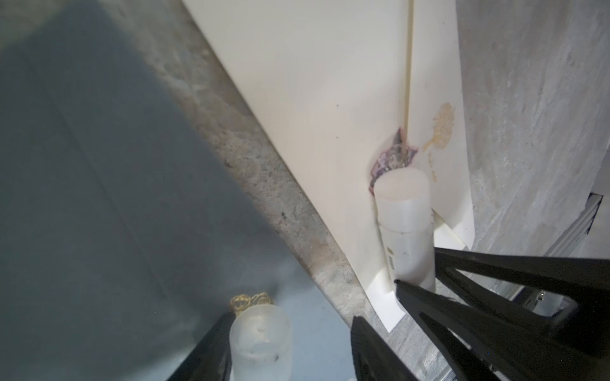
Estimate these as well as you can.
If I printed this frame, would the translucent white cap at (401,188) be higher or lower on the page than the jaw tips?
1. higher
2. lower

1.

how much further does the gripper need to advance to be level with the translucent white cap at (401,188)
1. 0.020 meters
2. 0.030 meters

2.

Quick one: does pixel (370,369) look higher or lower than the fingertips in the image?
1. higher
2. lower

2.

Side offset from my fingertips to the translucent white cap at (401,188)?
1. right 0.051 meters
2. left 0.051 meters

1.

